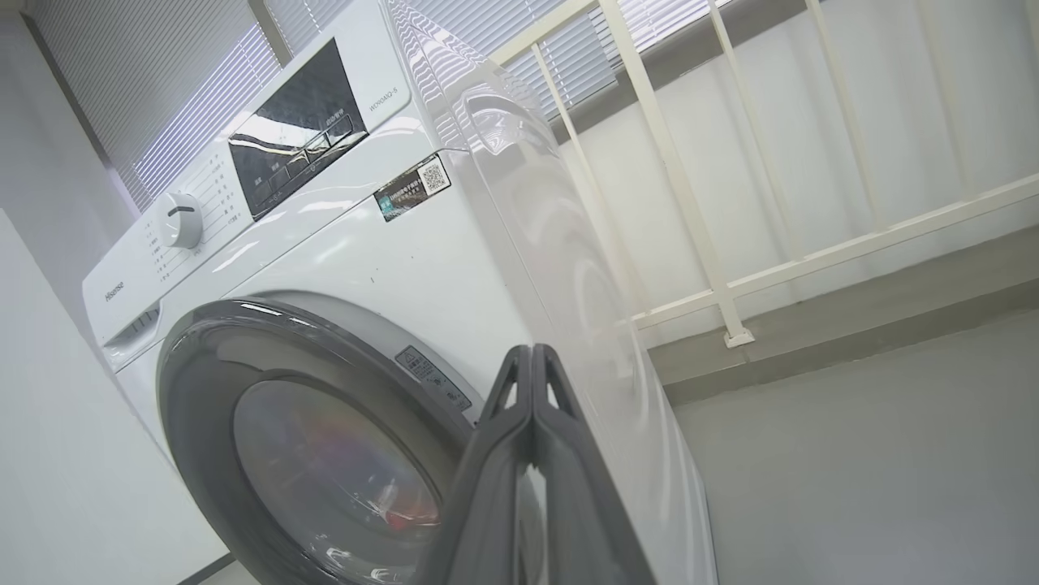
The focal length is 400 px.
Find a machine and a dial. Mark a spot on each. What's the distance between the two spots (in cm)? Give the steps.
Machine: pixel (362, 249), depth ≈ 32.8 cm
Dial: pixel (178, 210), depth ≈ 36.8 cm
Offset in the image plane ≈ 19.8 cm
Depth offset = 36.8 - 32.8 = 4.0 cm
Distance = √(offset in the image plane² + depth offset²) = √(19.8² + 4.0²) = 20.2 cm
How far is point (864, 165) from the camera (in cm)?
96.7
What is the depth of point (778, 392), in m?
0.995
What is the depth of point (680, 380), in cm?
114.0
